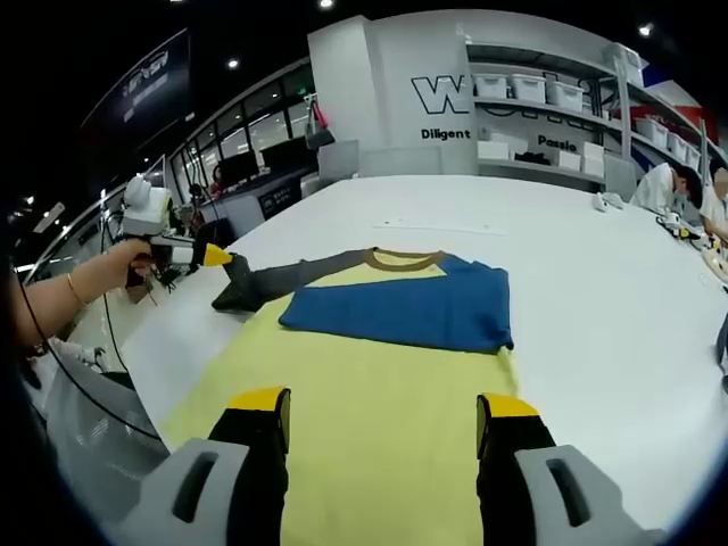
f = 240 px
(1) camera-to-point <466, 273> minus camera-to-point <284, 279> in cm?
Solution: -7.0 cm.
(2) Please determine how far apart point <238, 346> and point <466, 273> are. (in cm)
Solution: 34.3 cm.
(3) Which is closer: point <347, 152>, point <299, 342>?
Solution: Point <299, 342>.
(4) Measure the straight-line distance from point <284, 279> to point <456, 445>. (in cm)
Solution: 36.4 cm.
